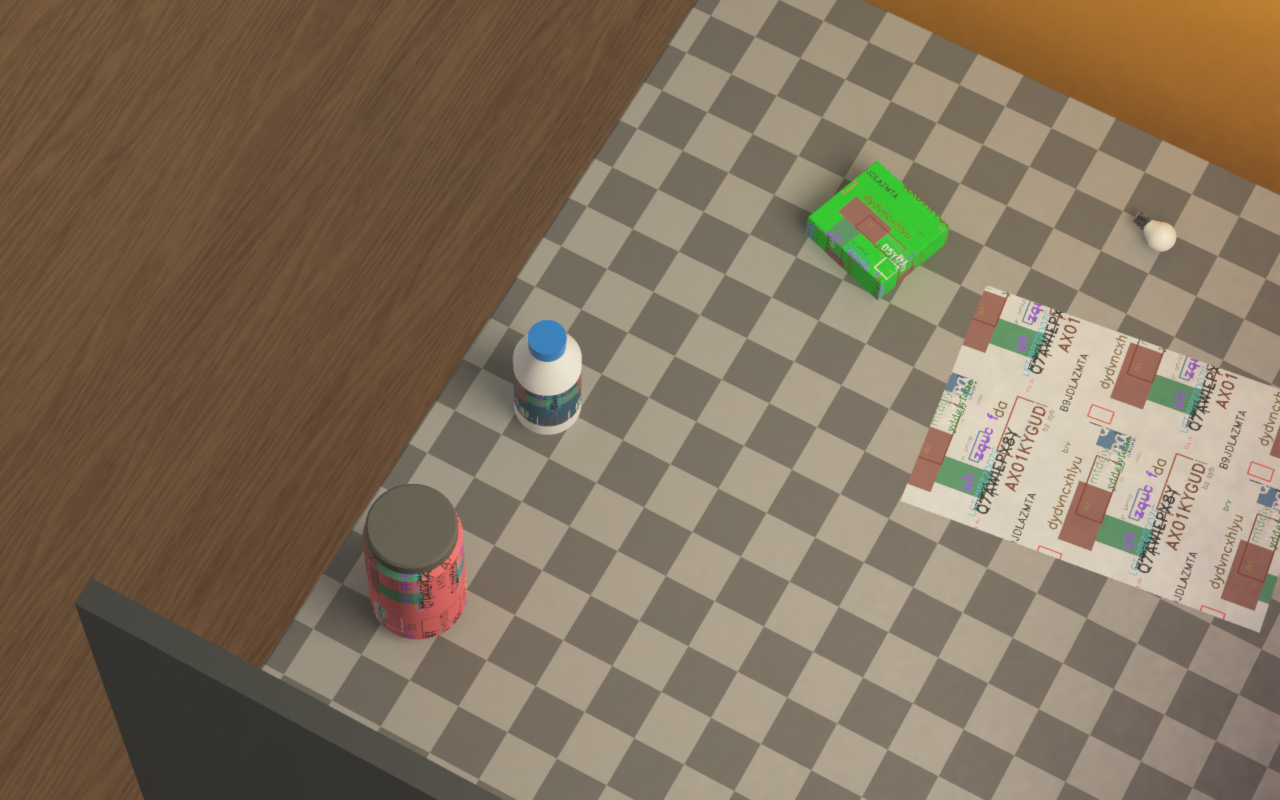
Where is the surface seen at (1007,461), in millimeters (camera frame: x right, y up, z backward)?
(293, -49, -2514)

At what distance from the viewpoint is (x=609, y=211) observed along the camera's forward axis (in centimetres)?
260.8

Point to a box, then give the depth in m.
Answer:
[877,230], 2.571 m

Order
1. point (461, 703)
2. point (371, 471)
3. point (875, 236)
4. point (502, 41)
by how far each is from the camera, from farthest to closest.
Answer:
point (502, 41) → point (371, 471) → point (875, 236) → point (461, 703)

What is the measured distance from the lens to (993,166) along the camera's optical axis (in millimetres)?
2636

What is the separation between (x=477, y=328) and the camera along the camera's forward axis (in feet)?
11.635

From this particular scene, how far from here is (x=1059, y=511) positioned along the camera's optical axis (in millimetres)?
2495

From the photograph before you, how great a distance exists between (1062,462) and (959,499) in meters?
0.090

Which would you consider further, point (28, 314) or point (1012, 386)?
point (28, 314)

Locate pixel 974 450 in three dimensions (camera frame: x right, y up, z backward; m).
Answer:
(0.267, -0.040, -2.517)

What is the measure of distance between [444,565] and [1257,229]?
762 mm

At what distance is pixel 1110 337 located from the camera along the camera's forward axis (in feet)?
8.418

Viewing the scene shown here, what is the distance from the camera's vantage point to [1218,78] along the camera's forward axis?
2.757 meters

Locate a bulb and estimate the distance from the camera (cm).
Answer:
(1156, 232), 258.5 cm

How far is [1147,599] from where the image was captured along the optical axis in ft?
8.083

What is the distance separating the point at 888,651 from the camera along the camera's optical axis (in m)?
2.439

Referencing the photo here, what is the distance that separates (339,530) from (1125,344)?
1.145m

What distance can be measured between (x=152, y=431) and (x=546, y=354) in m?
1.164

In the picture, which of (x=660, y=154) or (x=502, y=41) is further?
(x=502, y=41)
